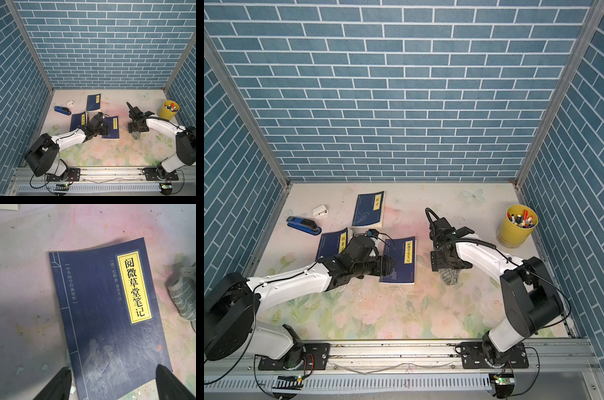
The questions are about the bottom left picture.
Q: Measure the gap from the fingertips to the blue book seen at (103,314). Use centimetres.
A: 7.0
